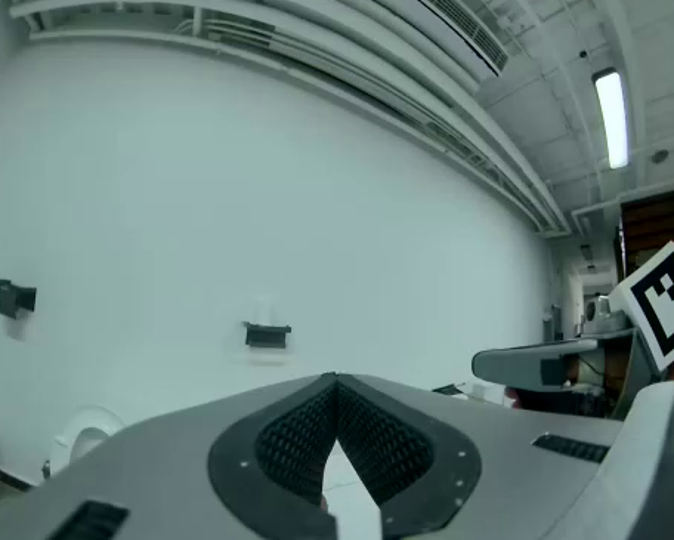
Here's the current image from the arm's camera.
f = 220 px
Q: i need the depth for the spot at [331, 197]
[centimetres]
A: 117.9 cm
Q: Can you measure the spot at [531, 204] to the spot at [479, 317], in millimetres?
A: 1862 mm
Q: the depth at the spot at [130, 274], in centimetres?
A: 70.6 cm
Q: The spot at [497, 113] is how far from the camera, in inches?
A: 58.2 in
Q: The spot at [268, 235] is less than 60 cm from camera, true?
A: no
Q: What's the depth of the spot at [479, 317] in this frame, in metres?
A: 1.701 m
